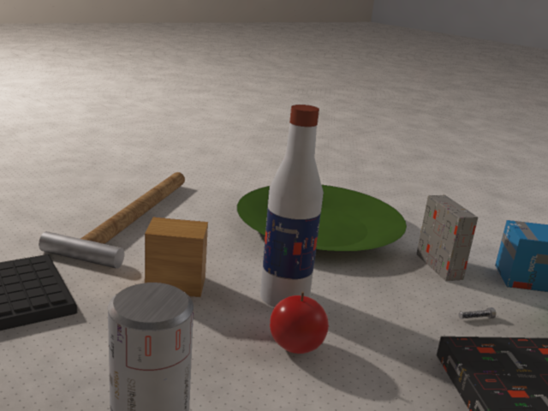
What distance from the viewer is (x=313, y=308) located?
60.0 centimetres

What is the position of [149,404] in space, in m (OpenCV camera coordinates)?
(-0.096, 0.153, 0.454)

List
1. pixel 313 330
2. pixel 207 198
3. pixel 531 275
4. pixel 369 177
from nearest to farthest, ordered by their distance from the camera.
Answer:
pixel 313 330 → pixel 531 275 → pixel 207 198 → pixel 369 177

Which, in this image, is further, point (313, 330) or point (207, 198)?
point (207, 198)

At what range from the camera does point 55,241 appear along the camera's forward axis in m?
0.749

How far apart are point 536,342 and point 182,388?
1.248 feet

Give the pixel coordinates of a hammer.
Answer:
[109, 229]

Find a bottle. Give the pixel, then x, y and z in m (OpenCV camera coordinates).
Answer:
(293, 213), at (0.021, 0.009, 0.647)

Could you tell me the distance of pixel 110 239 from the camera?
0.810 m

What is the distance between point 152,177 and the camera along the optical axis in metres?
1.059

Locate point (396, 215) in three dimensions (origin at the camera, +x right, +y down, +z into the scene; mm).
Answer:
(188, 15, 932)

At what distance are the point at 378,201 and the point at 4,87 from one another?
3.833 feet

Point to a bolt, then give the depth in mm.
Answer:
[486,312], 712 mm

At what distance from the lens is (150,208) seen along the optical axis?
909 mm

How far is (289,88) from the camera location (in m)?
1.923

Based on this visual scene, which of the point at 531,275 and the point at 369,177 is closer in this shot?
the point at 531,275

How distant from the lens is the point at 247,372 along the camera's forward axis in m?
0.579

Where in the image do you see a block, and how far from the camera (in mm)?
(176,253), 678 mm

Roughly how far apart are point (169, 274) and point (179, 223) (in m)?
0.062

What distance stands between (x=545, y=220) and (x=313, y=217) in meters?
0.556

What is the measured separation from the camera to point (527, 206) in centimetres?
108.4
